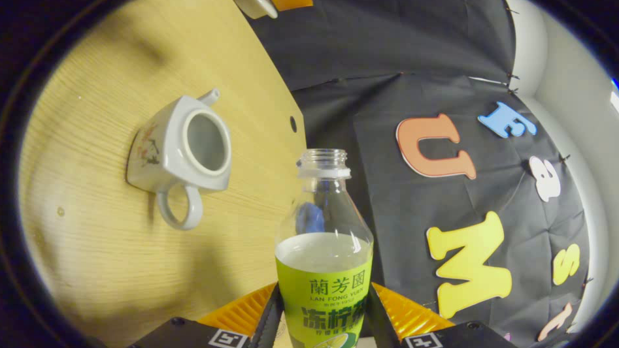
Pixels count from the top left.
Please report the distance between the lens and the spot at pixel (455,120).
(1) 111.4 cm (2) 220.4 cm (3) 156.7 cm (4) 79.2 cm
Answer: (4)
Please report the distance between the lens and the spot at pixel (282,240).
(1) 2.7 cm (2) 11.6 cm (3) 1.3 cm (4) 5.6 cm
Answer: (2)
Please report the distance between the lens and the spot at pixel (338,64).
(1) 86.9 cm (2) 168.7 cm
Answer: (1)
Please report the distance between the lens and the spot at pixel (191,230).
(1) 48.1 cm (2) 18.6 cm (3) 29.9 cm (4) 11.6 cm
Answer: (2)
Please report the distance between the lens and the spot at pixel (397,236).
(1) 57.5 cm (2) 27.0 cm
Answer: (1)
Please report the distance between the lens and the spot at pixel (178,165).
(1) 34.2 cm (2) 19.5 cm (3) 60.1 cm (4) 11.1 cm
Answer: (4)
